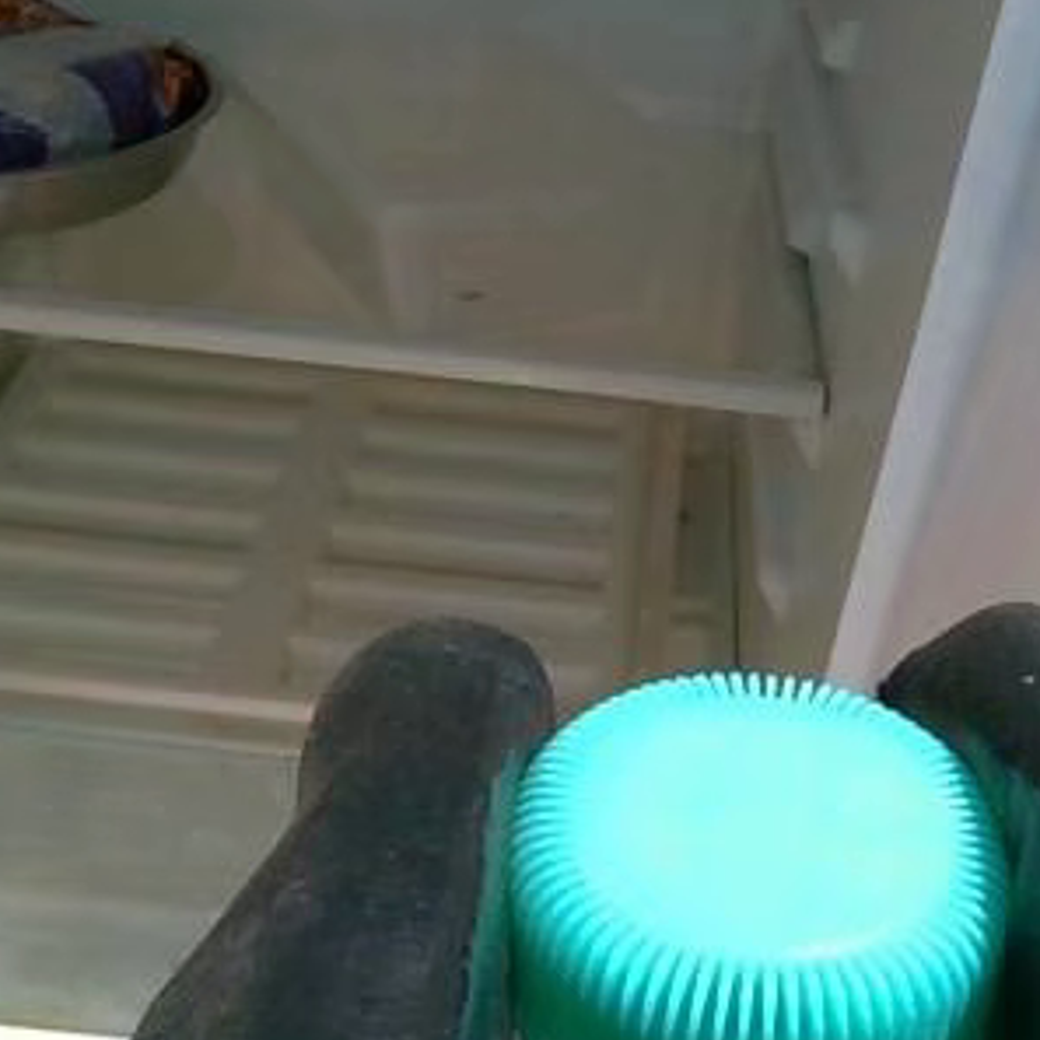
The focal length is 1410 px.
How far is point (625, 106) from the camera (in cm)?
61.3
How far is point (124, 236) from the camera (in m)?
0.49
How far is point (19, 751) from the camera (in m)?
0.56
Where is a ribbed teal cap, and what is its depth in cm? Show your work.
Pixel: (758, 863)
Edges: (516, 936), (999, 936)
Apparent span = 999 − 516 = 483 px
Physical span ≈ 2.6 cm
Depth = focal length × physical span / apparent span = 1410 × 2.6 / 483 = 7.6 cm
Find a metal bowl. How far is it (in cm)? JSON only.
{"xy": [57, 197], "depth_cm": 46.4}
